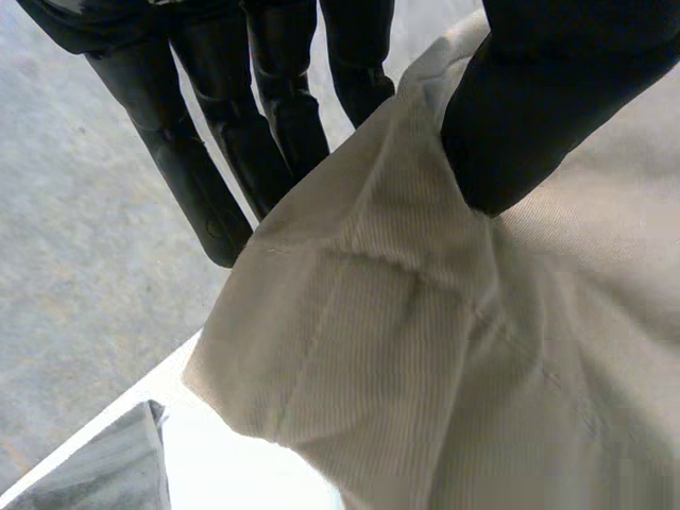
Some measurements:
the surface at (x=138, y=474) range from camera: 38.3 centimetres
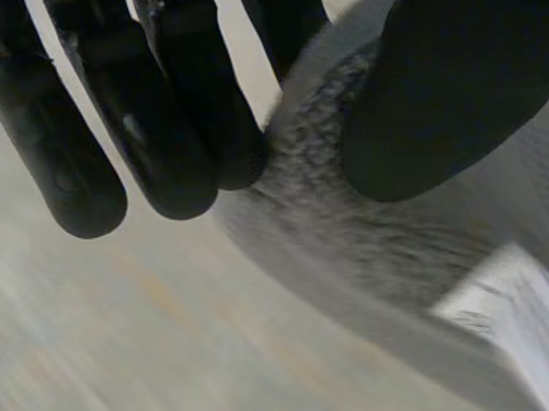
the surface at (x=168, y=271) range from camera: 58.1 centimetres
